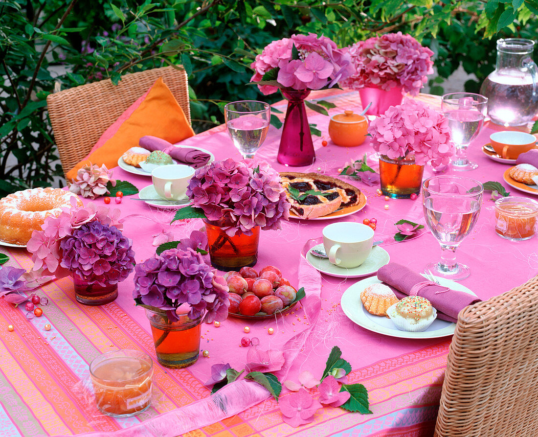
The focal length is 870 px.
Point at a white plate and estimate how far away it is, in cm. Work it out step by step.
Position in the image: (385, 322)
Endpoints: (342, 307), (455, 323)
Span in pixels = √((455 − 342)² + (323 − 307)²) = 114 px
True span ≈ 17.3 cm
Depth = focal length × true span ÷ span in pixels = 870 × 17.3 ÷ 114 = 132.0 cm
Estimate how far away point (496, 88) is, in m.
2.12
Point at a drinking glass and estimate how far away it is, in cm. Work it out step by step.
Position in the image: (450, 219)
Endpoints: (447, 278), (452, 176)
Span in pixels = √((452 − 447)² + (278 − 176)²) = 102 px
True span ≈ 16.9 cm
Depth = focal length × true span ÷ span in pixels = 870 × 16.9 ÷ 102 = 144.1 cm
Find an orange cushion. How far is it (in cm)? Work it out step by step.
Position in the image: (138, 126)
Endpoints: (66, 175), (178, 103)
Span in pixels = √((178 − 66)² + (175 − 103)²) = 133 px
True span ≈ 31.5 cm
Depth = focal length × true span ÷ span in pixels = 870 × 31.5 ÷ 133 = 206.1 cm
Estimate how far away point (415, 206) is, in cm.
173.9
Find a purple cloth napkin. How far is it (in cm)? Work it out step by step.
Position in the image: (429, 291)
Endpoints: (378, 270), (463, 308)
Span in pixels = √((463 − 378)² + (308 − 270)²) = 93 px
True span ≈ 14.2 cm
Depth = focal length × true span ÷ span in pixels = 870 × 14.2 ÷ 93 = 132.8 cm
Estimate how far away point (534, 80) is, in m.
2.09
